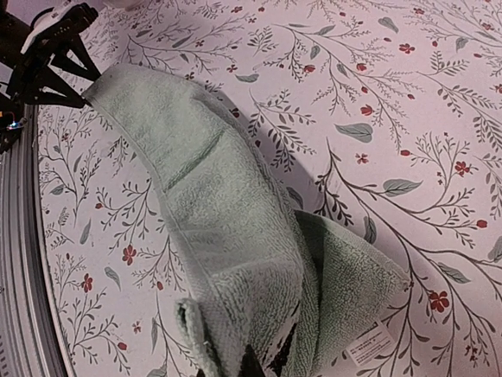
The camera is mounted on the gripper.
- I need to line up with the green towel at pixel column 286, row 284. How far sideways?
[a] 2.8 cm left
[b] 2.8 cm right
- [b] 2.8 cm right
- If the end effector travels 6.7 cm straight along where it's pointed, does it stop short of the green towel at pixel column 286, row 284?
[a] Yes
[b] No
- [b] No
